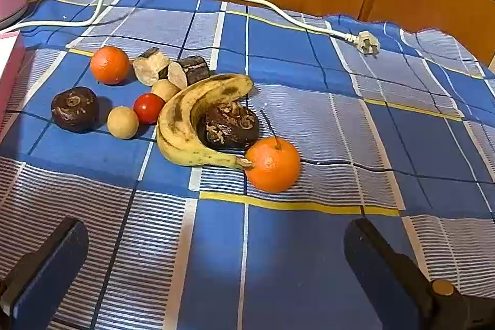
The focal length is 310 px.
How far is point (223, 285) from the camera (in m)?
0.167
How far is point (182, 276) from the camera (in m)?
0.168
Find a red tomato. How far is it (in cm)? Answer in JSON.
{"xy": [147, 105], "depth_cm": 25.4}
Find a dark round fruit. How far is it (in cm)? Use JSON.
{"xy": [73, 107], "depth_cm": 23.7}
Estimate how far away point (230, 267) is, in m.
0.177
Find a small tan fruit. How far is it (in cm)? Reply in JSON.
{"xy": [121, 121], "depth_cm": 23.9}
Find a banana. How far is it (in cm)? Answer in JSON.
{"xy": [178, 140], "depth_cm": 22.2}
